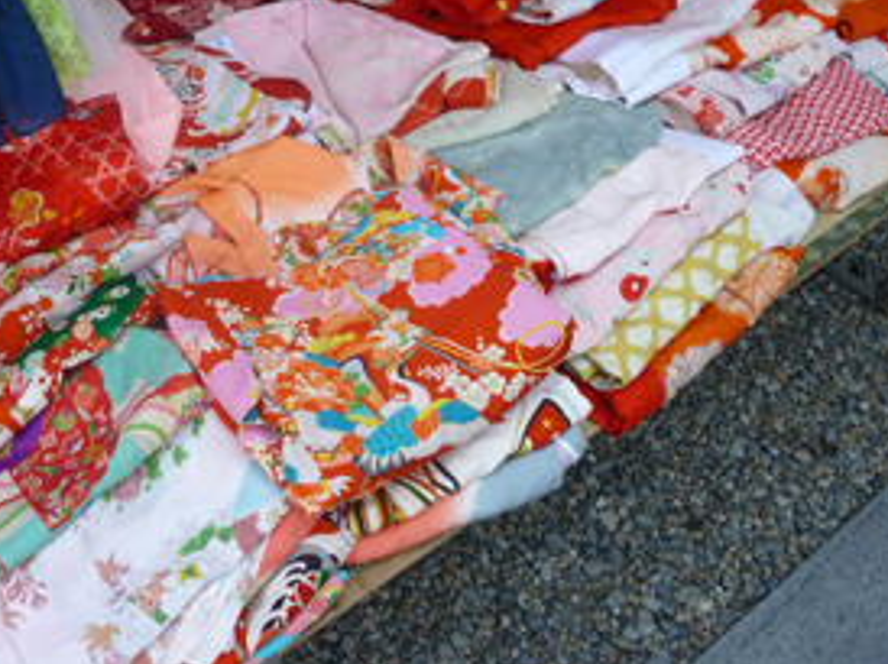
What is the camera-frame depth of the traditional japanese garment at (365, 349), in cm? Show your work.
Edges: (218, 414), (521, 258)
Real size across the line of sight ~ 40.9 cm
Size in the image = sqrt((521 - 218)**2 + (414 - 258)**2) = 341 px
Focal length ~ 1080 px
Distance = focal length * real size / size in the image = 1080 * 40.9 / 341 = 129.5 cm
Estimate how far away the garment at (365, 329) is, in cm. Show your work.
Edges: (218, 414), (524, 260)
Real size across the line of sight ~ 41.1 cm
Size in the image = sqrt((524 - 218)**2 + (414 - 260)**2) = 343 px
Distance = focal length * real size / size in the image = 1080 * 41.1 / 343 = 129.4 cm
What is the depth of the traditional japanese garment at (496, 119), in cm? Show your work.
Edges: (405, 137), (563, 89)
Real size across the line of sight ~ 26.7 cm
Size in the image = sqrt((563 - 405)**2 + (137 - 89)**2) = 165 px
Distance = focal length * real size / size in the image = 1080 * 26.7 / 165 = 174.8 cm
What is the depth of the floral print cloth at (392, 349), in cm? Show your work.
Edges: (220, 416), (526, 262)
Real size across the line of sight ~ 41.1 cm
Size in the image = sqrt((526 - 220)**2 + (416 - 262)**2) = 343 px
Distance = focal length * real size / size in the image = 1080 * 41.1 / 343 = 129.4 cm
